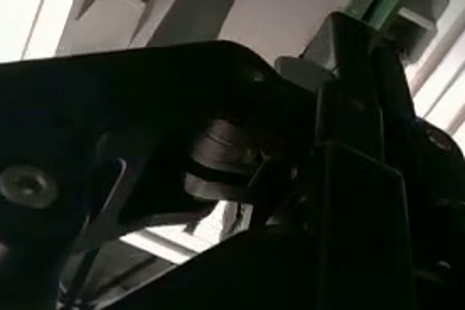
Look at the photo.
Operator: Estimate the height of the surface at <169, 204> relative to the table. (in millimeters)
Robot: 306
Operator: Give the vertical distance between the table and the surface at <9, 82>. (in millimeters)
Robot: 316
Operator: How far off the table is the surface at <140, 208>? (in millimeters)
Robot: 310
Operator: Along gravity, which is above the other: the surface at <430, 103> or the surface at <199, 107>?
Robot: surface at <199, 107>
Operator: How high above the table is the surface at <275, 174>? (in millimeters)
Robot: 295
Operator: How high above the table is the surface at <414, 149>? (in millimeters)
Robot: 282
